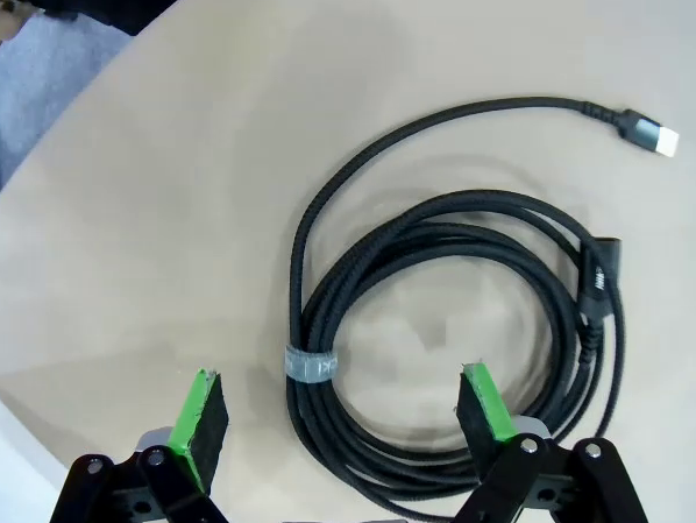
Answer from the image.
From where the camera stands, is the surface at x=11, y=361 or the surface at x=661, y=488 closer? -> It's the surface at x=11, y=361.
The surface at x=426, y=421 vs the surface at x=326, y=311: is the first one nearer the camera? (Y/N) -> N
Range to the surface at x=618, y=242? Report lengths in cm. -> Depth: 14.3 centimetres.
Need depth of the surface at x=392, y=139 from the camera. Report lengths in cm. -> Its depth is about 14.5 centimetres.
From this vantage point, how far off is the surface at x=281, y=176? Report lengths in cm. -> Estimated at 15.0 centimetres.
